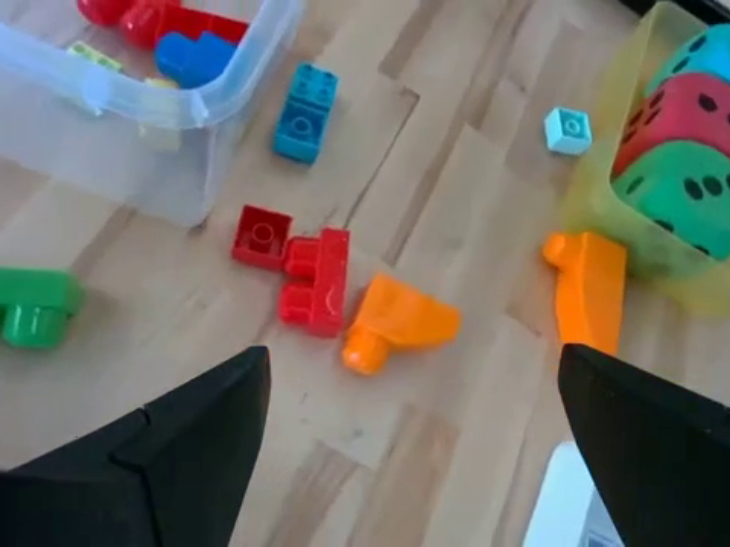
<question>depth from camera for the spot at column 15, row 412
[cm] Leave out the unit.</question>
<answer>26.0</answer>
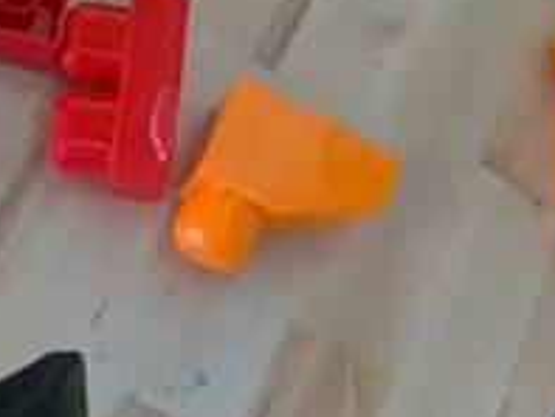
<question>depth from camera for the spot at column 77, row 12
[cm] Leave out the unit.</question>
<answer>29.5</answer>
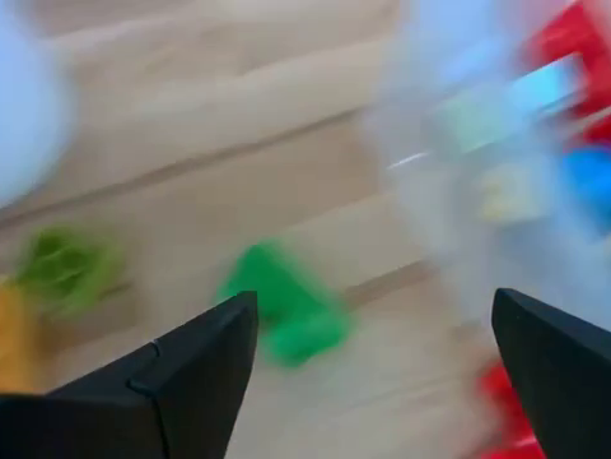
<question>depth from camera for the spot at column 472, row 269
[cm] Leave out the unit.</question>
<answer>23.6</answer>
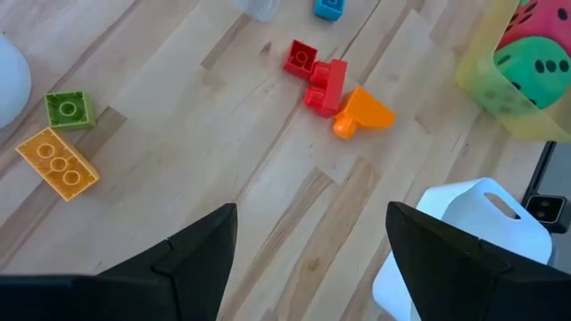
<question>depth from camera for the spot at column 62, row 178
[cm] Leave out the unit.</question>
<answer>26.1</answer>
